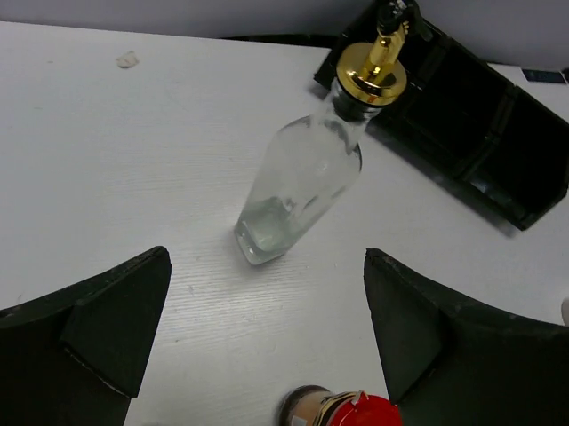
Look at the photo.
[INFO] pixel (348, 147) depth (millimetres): 203
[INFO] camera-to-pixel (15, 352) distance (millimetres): 63
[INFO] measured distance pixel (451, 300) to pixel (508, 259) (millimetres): 484
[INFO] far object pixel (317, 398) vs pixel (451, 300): pixel (317, 398)
